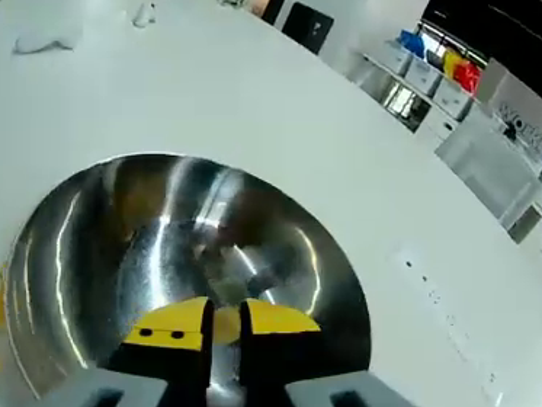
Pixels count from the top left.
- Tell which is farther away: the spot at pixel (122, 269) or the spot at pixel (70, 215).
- The spot at pixel (122, 269) lies farther out.
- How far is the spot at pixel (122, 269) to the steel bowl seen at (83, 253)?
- Somewhere around 28 mm.
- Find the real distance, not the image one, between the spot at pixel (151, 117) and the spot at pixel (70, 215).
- About 286 mm.
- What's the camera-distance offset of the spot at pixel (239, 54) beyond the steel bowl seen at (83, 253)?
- Around 617 mm deeper.
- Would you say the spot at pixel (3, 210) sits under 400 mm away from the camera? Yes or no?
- yes
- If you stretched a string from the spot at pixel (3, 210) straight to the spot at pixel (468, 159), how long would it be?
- Around 1426 mm.
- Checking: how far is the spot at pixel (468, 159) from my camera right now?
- Depth: 1108 mm.
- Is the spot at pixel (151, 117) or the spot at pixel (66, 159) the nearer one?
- The spot at pixel (66, 159) is closer.
